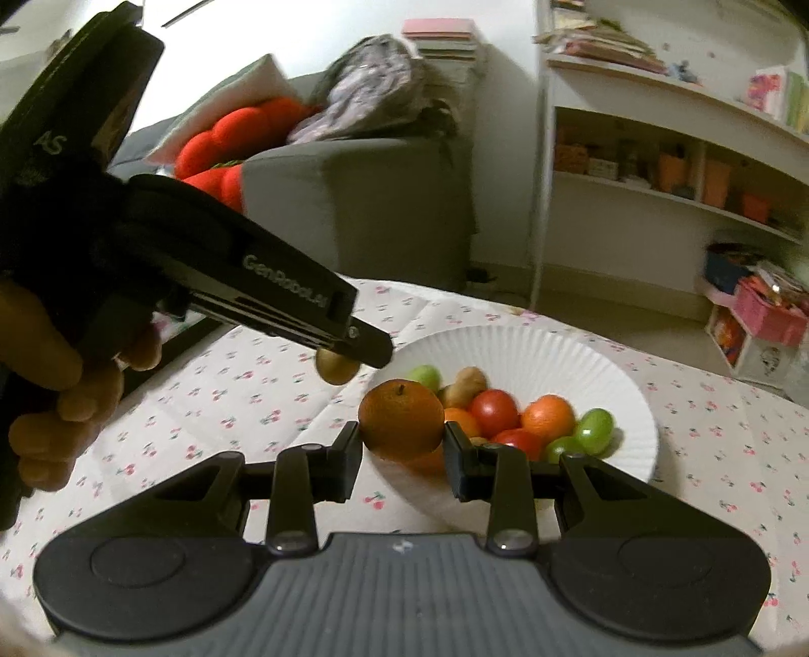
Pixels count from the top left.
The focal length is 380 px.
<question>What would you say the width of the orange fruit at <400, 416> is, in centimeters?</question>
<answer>around 3.1 cm</answer>
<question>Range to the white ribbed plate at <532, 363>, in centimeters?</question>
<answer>around 30.8 cm</answer>
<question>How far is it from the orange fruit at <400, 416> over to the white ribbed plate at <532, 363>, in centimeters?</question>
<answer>around 21.2 cm</answer>
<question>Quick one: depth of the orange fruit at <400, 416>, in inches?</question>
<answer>around 5.1 in</answer>
